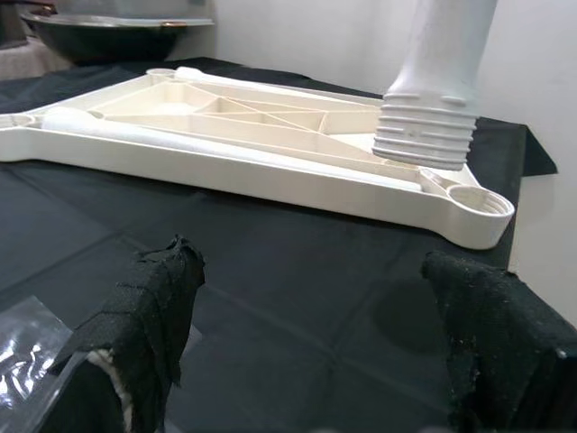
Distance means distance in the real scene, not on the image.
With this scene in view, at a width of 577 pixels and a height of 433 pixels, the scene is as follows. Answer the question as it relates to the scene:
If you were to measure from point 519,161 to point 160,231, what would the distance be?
1.571 feet

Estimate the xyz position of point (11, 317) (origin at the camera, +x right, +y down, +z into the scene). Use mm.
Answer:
(-162, 58, 210)

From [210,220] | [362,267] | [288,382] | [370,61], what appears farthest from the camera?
[370,61]

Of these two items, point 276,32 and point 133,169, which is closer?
point 133,169

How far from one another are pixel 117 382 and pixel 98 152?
35.0 cm

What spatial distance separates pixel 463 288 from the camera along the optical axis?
0.281 ft

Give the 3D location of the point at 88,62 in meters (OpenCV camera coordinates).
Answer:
(-0.438, -0.332, 0.784)

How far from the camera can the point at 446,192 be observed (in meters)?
0.321

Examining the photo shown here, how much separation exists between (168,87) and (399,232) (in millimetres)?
443

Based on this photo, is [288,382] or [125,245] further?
[125,245]

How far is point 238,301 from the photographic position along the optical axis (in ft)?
0.771

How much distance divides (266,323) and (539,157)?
0.677 meters

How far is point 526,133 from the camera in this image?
2.218ft

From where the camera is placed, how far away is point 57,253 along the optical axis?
26.1 centimetres

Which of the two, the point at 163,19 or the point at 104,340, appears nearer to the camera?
the point at 104,340

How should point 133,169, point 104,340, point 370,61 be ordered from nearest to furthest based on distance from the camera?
point 104,340, point 133,169, point 370,61

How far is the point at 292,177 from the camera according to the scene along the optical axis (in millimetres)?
328

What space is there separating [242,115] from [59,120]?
0.676 ft

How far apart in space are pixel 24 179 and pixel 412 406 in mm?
374

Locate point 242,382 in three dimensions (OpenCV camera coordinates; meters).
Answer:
(-0.025, 0.085, 0.187)

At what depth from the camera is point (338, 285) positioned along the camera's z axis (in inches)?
10.03

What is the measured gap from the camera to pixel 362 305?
24.0cm

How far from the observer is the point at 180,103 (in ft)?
1.828
